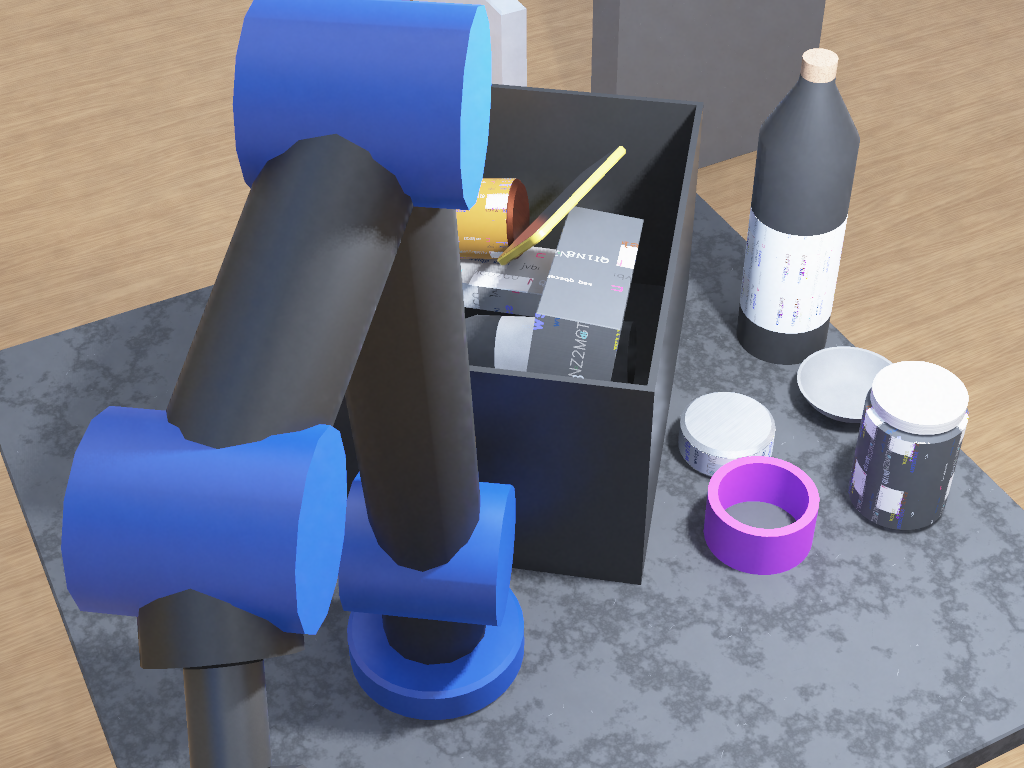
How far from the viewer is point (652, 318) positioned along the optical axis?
1523mm

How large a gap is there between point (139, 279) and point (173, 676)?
5.242 feet

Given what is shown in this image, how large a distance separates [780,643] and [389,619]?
0.317 metres

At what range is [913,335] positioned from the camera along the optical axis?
8.422 feet

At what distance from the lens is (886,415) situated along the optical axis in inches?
48.93

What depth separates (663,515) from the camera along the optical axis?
1332mm

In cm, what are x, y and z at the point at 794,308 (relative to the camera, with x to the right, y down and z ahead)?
(26.4, -7.1, 142.7)

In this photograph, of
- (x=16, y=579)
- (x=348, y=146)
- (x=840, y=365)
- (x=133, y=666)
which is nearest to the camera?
(x=348, y=146)

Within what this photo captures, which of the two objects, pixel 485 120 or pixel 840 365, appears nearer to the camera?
pixel 485 120

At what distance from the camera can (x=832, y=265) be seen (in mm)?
1408

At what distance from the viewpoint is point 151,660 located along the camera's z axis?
745 mm

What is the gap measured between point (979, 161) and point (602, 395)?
2.033 meters

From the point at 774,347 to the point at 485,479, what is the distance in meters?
0.380

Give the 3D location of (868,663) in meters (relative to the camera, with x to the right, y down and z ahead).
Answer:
(0.283, 0.222, 1.213)

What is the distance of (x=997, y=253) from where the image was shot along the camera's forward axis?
8.951 feet

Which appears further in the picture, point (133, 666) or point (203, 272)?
point (203, 272)

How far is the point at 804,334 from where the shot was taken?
1.451 m

